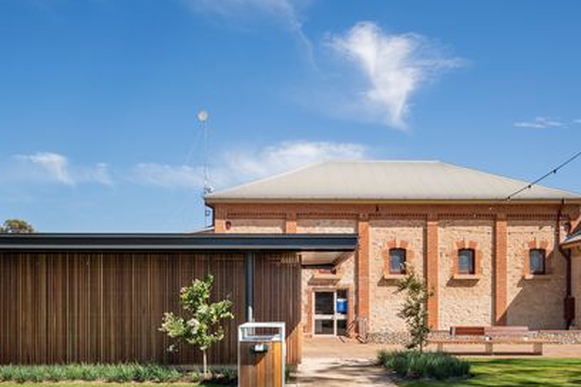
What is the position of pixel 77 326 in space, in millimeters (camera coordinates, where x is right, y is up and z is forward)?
(-5257, -3308, 15202)

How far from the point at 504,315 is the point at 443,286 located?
117 inches

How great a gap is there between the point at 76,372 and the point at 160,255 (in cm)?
337

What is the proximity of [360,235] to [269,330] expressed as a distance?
12437mm

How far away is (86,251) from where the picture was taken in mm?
14566

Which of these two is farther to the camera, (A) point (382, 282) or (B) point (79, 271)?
(A) point (382, 282)

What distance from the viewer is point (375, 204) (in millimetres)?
27430

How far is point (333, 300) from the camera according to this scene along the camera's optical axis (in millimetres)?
27222

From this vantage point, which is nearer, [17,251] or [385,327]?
[17,251]

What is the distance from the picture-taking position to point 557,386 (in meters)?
13.1

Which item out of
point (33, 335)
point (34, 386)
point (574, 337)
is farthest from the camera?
point (574, 337)

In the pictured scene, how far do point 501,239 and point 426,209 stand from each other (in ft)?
12.1

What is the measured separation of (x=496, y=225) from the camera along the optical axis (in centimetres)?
2770

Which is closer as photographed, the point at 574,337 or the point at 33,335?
the point at 33,335

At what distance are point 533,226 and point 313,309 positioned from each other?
35.2 ft

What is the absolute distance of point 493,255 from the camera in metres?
27.7

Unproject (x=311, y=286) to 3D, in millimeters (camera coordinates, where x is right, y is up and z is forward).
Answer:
(928, -4167, 27152)

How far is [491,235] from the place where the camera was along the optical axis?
27.8 m

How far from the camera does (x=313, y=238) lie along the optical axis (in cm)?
1368

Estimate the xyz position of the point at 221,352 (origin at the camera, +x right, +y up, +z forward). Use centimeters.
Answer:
(-171, -397, 1522)

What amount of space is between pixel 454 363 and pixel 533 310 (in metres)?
14.6

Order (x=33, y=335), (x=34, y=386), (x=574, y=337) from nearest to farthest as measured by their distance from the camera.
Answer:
(x=34, y=386) < (x=33, y=335) < (x=574, y=337)

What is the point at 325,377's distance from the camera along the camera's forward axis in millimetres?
14219
